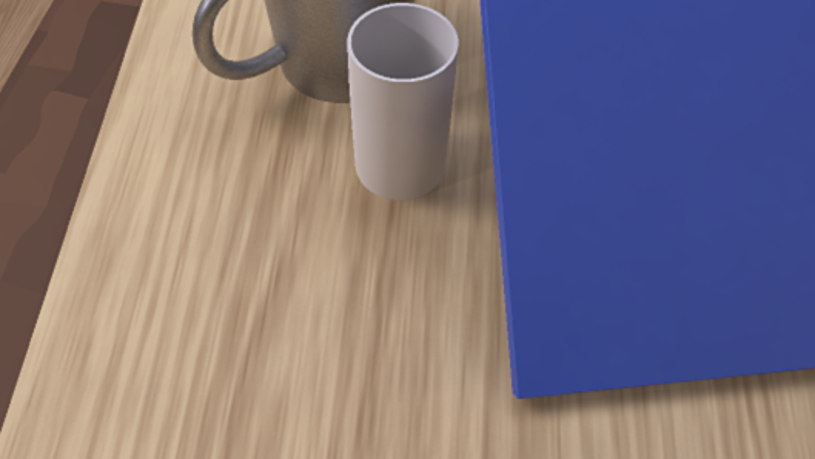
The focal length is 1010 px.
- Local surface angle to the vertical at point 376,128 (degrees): 1°
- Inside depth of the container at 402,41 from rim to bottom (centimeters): 8.3 centimeters
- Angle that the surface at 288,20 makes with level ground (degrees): 85°
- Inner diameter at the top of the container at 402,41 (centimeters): 4.6 centimeters
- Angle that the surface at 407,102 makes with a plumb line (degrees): 0°
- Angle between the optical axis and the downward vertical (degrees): 35°
